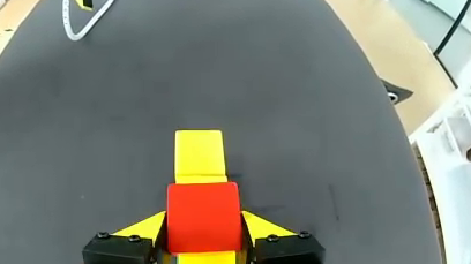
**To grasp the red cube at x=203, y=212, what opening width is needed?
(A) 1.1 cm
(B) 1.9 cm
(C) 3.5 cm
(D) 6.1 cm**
(C) 3.5 cm

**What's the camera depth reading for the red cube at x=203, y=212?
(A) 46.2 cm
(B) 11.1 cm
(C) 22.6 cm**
(B) 11.1 cm

